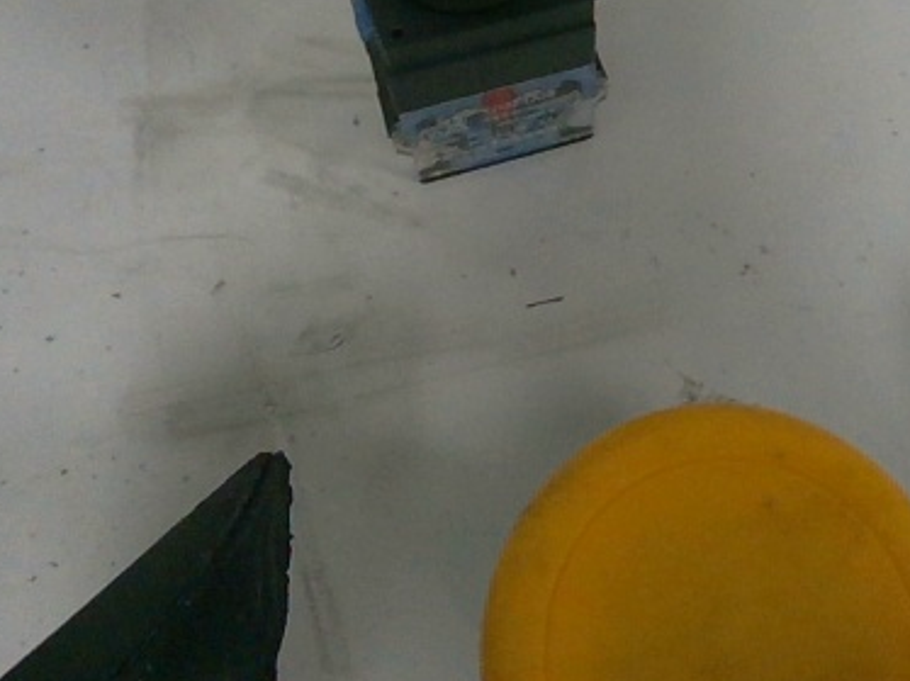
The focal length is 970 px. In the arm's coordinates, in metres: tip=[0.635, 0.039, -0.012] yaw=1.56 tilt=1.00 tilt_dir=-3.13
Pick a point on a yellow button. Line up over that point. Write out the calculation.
Yellow button: pixel (731, 604)
Spot straight below the gripper: (644, 455)
Error right in the picture ≈ 0.005 m
Error up in the picture ≈ -0.017 m
Picture right, in the arm's axes = (cos(yaw), sin(yaw)) = (cos(1.56), sin(1.56)) = (0.011, 1.000)
Picture up, in the arm's axes = (-sin(yaw), cos(yaw)) = (-1.000, 0.011)
Move = error right · picture right + error up · picture up = 0.005 · (0.011, 1.000) + (-0.017) · (-1.000, 0.011) = (0.017, 0.005) m
New position = tip + move = (0.635, 0.039) + (0.017, 0.005) = (0.652, 0.044) m
Length of the move = √(0.017² + 0.005²) = 0.018 m
Already lined up (within 0.02 m)? 0.018 < 0.02, so yes
